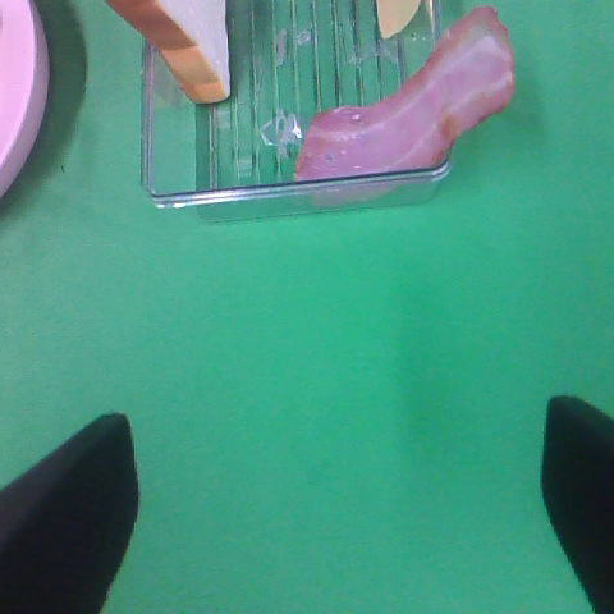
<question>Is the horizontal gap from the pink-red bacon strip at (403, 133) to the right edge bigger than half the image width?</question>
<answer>no</answer>
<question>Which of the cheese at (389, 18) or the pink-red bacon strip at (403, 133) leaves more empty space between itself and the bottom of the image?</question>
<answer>the cheese</answer>
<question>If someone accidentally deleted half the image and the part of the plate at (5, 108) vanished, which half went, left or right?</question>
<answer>left</answer>
